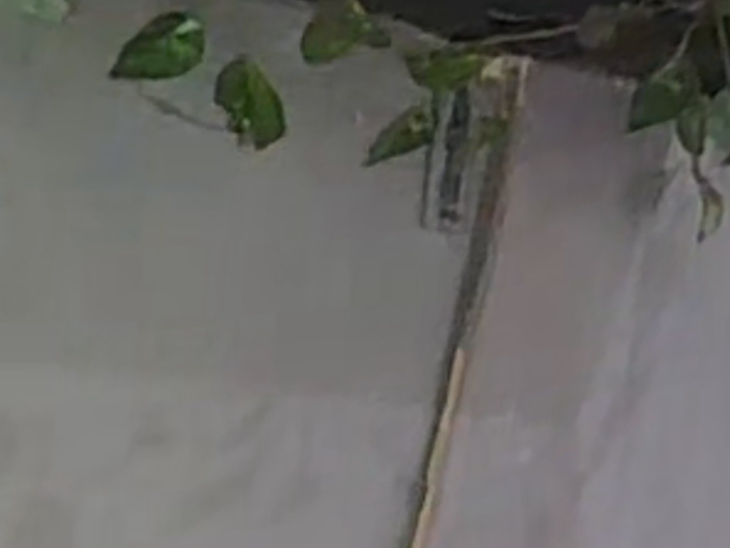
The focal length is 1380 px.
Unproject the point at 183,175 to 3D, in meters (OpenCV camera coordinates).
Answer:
(-0.092, -0.049, 0.711)

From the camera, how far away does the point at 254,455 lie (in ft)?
2.389

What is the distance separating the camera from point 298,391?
29.13 inches

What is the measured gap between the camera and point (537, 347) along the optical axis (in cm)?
79.2

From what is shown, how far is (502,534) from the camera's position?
789 millimetres

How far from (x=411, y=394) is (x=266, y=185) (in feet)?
0.458

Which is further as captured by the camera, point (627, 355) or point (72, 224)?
point (627, 355)

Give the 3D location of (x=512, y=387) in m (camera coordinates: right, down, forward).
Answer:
(0.085, 0.065, 0.787)

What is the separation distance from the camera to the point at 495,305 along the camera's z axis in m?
0.773

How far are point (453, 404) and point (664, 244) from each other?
16.8 centimetres

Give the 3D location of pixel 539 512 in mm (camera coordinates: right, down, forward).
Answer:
(103, 140, 802)

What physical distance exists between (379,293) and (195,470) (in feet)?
0.453

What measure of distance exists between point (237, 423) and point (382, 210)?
0.456ft

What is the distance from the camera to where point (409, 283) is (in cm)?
75.9

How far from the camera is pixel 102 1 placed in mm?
691

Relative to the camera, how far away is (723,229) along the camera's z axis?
0.832m

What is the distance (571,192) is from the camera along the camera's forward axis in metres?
0.788

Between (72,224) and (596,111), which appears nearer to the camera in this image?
(72,224)

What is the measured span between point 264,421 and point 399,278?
108 millimetres

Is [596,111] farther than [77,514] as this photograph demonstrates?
Yes

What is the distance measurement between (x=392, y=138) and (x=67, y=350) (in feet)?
0.649
